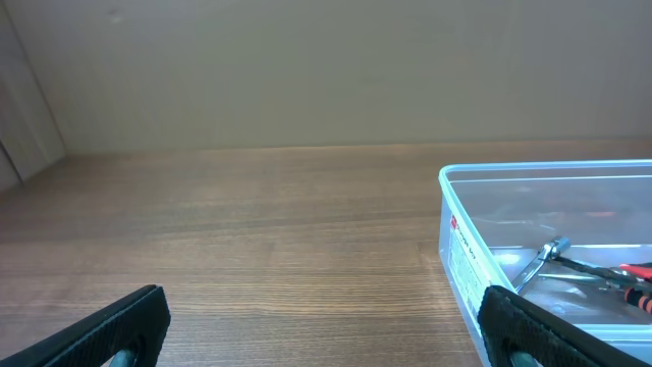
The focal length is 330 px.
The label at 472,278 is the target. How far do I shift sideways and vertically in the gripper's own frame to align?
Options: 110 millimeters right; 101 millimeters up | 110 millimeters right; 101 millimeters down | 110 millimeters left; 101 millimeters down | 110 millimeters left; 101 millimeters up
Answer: 110 millimeters right; 101 millimeters down
